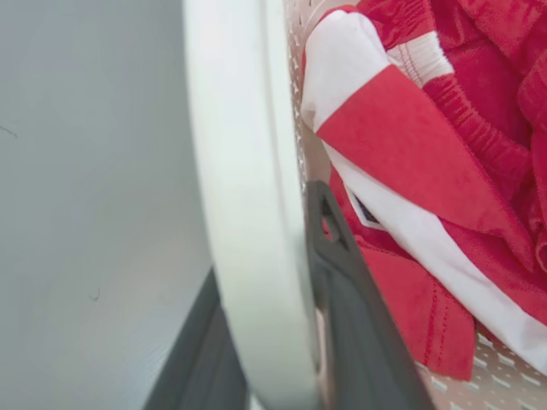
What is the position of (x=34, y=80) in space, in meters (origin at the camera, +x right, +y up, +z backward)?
(-0.114, 0.059, -0.180)

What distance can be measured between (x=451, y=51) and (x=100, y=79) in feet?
0.505

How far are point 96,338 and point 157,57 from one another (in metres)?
0.138

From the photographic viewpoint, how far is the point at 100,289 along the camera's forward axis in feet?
0.623

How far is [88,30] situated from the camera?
180 millimetres

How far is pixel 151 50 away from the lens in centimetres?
18.3

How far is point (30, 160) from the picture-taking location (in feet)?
0.600

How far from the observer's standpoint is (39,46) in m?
0.179

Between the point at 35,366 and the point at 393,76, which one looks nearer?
the point at 393,76

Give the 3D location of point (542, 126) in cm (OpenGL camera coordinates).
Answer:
(8.1, 2.4, -11.4)

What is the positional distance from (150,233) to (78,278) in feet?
0.131

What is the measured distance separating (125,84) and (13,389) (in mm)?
157

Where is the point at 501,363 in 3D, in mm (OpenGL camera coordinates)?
(85, -59, -148)

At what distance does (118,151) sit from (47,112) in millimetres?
39

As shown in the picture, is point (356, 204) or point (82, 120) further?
point (82, 120)

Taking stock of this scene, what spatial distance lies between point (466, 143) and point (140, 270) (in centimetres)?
15.2

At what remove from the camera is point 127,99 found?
184 mm

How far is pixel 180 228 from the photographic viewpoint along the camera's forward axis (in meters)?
0.190

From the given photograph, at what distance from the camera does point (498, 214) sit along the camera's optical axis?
0.425 feet

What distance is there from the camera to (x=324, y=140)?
14.5 cm
